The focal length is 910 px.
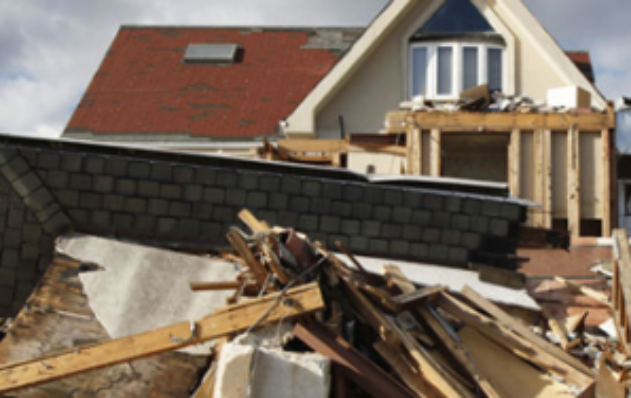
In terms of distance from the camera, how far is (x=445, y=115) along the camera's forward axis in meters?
16.4

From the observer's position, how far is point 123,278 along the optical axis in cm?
953

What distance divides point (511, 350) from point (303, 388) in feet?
6.98

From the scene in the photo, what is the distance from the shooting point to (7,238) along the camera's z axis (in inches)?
417

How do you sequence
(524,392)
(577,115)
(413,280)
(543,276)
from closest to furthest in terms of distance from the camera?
(524,392)
(413,280)
(543,276)
(577,115)

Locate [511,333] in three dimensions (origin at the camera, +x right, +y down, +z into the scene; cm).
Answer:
(177, 122, 806)

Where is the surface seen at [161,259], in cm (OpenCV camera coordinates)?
(-154, 63, 965)

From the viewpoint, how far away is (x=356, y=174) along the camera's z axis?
36.5 feet

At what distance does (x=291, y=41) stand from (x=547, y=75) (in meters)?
7.11

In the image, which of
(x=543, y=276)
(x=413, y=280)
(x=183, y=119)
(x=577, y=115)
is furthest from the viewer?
(x=183, y=119)

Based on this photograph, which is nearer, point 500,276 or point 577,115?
point 500,276

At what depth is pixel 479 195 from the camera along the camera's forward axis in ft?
36.2

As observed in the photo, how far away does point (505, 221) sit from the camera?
10.8 metres

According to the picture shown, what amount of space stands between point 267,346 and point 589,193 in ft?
34.9

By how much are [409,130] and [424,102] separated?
0.96 meters

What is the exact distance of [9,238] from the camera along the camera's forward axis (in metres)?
10.6

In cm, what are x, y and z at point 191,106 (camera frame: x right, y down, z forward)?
(-264, -199, 2080)

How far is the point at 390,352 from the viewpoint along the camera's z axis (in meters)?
7.71

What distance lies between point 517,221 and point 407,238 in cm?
138

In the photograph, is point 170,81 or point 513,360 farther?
point 170,81

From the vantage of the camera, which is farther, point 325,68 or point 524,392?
point 325,68

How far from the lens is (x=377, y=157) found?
17035mm

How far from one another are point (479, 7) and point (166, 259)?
12087mm
